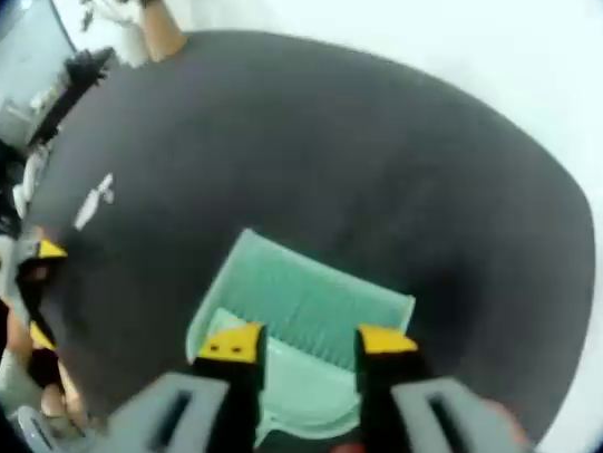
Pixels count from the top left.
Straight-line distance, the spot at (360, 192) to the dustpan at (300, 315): eleven centimetres.
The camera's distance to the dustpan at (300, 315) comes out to sixteen centimetres.
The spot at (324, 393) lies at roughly thirteen centimetres from the camera.
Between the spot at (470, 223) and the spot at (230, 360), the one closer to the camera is the spot at (230, 360).
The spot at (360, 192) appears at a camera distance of twenty centimetres.
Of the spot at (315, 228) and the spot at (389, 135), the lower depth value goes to the spot at (315, 228).
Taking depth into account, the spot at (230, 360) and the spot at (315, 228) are thirteen centimetres apart.
